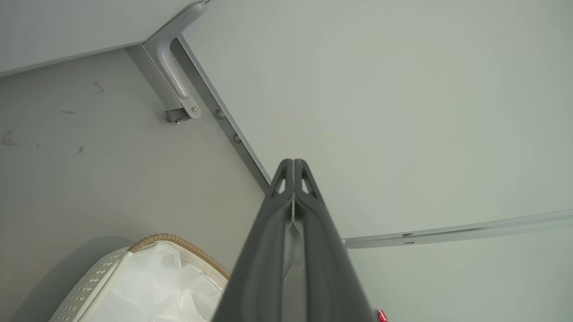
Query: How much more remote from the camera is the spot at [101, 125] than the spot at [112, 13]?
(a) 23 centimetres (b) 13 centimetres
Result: (b) 13 centimetres
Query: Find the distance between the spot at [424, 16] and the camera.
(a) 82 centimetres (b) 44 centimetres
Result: (b) 44 centimetres
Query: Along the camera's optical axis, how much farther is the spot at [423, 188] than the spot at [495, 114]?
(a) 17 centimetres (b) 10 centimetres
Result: (a) 17 centimetres
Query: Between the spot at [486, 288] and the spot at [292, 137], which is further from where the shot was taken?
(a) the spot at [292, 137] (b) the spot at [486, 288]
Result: (b) the spot at [486, 288]
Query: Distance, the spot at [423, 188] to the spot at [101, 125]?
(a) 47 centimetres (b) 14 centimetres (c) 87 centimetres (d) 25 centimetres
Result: (c) 87 centimetres
